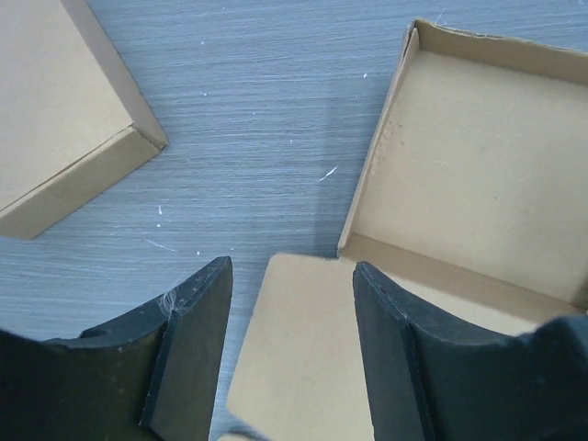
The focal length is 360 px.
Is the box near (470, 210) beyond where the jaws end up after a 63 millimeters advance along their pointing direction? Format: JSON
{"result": true}
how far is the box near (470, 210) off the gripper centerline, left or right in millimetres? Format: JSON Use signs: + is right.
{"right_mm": 175}
